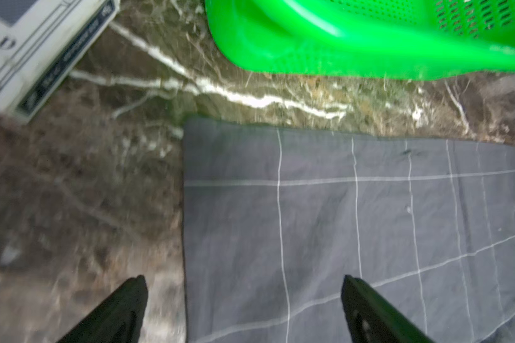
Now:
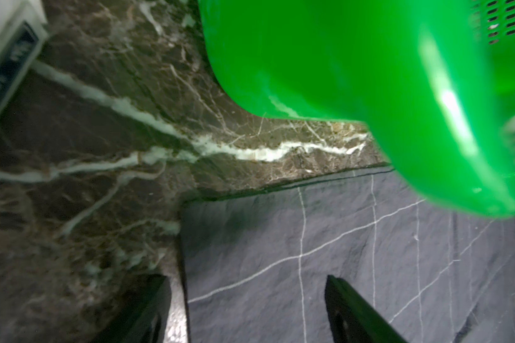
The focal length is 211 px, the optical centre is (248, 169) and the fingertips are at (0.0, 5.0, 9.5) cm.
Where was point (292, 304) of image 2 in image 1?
[269, 221]
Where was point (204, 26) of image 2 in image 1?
[207, 9]
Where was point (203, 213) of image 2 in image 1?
[198, 125]
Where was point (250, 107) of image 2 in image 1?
[238, 60]
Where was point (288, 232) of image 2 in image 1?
[266, 159]
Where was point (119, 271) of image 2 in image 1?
[141, 150]
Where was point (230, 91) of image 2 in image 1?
[224, 51]
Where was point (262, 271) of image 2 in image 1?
[244, 183]
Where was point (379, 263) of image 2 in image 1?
[364, 220]
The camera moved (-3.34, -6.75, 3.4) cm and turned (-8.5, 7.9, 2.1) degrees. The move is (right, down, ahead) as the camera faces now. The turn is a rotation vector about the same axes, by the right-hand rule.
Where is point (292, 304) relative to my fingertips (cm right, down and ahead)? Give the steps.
Same point in image 1: (269, 221)
Lens distortion: small
Without the rotation = (269, 221) rotated by (8.5, -7.9, -2.1) degrees = (241, 188)
Disparity in y = 188 - 304 = -116 px
Pixels from centre = 188 - 169 = 19 px
Depth = (focal length × move down - pixels from centre × move ahead) / disparity = (211 × (-6.75) - 19 × 3.4) / (-116) = (-1424.25 - 64.6) / (-116) = -1488.85 / (-116) = 12.8 cm
Right of the camera ≈ 2.7 cm
Down from the camera ≈ 7.7 cm
Offset = (right, down, depth) - fingertips = (2.7, 7.7, 12.8) - (0.0, 5.0, 9.5) = (2.7, 2.7, 3.3) cm
If I closed now, would that point be between the fingertips? no
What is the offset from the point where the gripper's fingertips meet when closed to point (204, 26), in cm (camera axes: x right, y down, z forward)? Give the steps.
Same point in image 1: (207, 9)
Lens distortion: small, but non-square pixels can throw off triangulation
Depth ≈ 9.8 cm
Right of the camera ≈ -2.0 cm
Down from the camera ≈ -6.2 cm
Offset = (right, down, depth) - fingertips = (-2.0, -6.2, 9.8) - (0.0, 5.0, 9.5) = (-2.0, -11.2, 0.3) cm
If I closed now, would that point be between the fingertips? no
